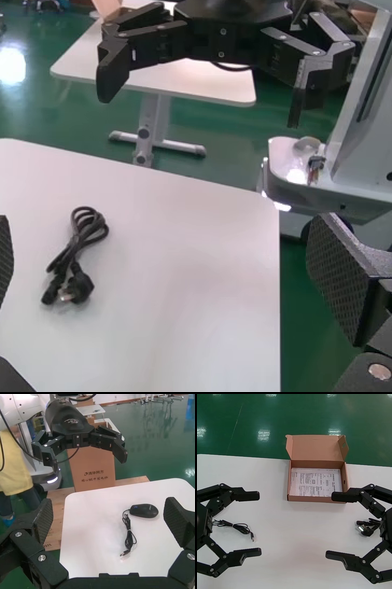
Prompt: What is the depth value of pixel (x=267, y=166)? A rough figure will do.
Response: 2.0 meters

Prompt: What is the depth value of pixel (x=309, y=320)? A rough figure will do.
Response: 1.8 meters

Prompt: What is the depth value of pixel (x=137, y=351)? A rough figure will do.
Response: 0.6 meters

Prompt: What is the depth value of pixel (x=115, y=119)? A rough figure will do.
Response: 2.9 meters

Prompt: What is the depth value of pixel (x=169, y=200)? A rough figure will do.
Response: 0.9 meters

